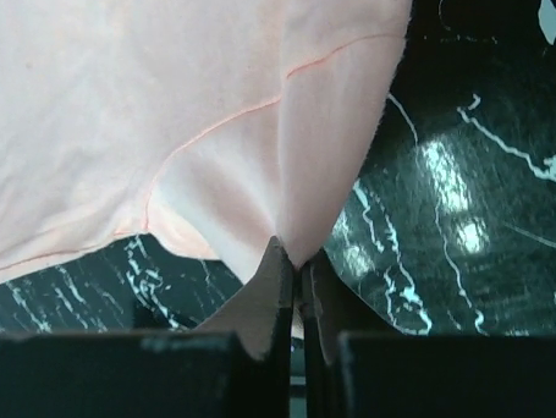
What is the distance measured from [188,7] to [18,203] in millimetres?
277

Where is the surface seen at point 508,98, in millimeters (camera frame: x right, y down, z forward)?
(91, -43, 181)

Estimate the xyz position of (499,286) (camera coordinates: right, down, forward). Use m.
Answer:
(0.105, 0.037, 0.223)

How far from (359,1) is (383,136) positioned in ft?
0.202

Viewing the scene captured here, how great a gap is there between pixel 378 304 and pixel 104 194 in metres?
0.212

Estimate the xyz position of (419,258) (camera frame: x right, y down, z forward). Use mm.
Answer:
(72, 25, 240)

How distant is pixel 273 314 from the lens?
8.8 cm

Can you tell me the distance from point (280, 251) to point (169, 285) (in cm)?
26.9

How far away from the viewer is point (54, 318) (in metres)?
0.545

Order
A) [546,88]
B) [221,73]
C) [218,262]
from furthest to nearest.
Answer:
[218,262]
[221,73]
[546,88]

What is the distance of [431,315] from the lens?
25.4 centimetres

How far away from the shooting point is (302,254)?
12.7cm

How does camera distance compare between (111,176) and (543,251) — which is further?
(111,176)

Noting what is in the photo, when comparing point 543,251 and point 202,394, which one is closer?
point 202,394

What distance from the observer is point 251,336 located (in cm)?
7.7

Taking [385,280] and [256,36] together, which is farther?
[385,280]

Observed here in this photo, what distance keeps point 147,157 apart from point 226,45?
0.105 metres

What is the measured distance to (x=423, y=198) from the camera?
0.223m

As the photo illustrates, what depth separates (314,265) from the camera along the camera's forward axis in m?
0.117

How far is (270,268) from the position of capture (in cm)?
11.6

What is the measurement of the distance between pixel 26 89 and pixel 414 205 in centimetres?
29.7

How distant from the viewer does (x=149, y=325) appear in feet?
1.413

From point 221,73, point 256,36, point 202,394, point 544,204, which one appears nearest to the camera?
point 202,394
